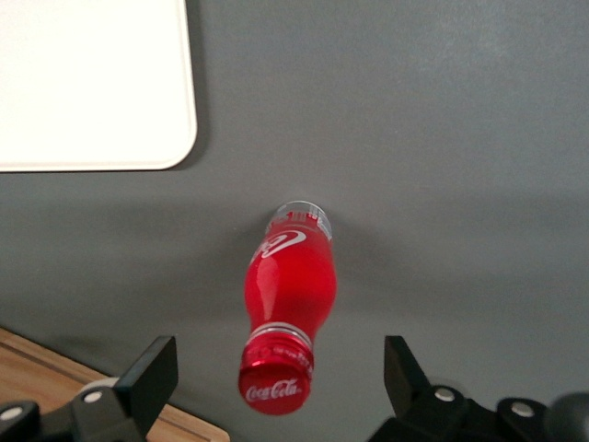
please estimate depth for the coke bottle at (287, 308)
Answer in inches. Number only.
6.0
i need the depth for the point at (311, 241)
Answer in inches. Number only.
8.0
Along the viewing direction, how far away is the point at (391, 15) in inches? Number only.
9.9
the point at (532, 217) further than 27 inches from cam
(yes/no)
no
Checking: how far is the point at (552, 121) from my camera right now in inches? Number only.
10.6
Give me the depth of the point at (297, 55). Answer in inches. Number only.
10.2
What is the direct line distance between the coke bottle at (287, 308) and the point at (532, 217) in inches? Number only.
9.6
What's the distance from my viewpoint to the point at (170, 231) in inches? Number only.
11.8
